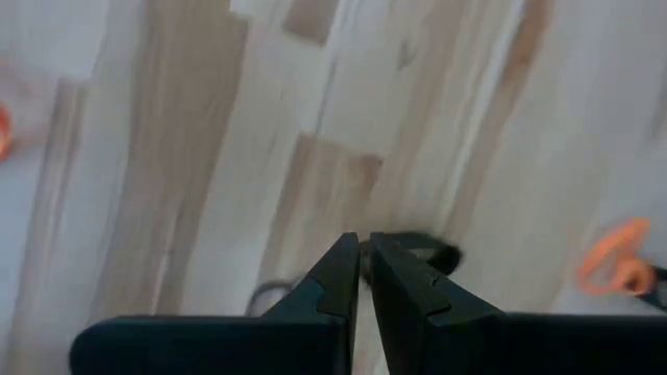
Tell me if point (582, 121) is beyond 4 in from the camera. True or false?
true

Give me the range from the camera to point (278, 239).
The depth is 165 mm.

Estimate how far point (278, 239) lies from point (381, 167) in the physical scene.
About 62 mm apart.

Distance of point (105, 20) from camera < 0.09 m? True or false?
false

